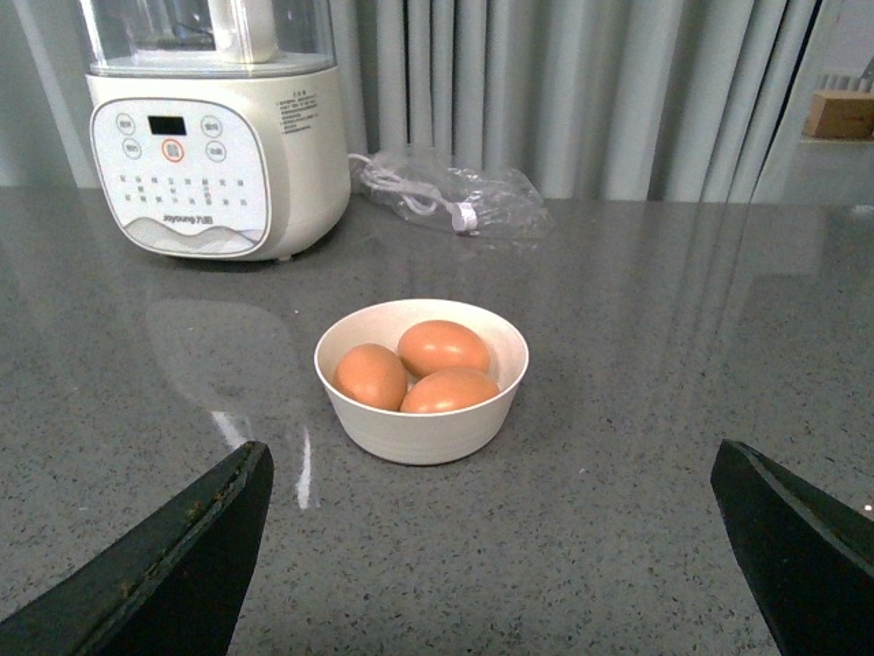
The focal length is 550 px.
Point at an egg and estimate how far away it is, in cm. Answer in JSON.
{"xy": [456, 388], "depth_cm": 27.7}
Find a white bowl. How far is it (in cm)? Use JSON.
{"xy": [392, 436], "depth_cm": 27.1}
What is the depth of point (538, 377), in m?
0.364
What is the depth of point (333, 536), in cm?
25.3
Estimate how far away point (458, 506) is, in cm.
27.0
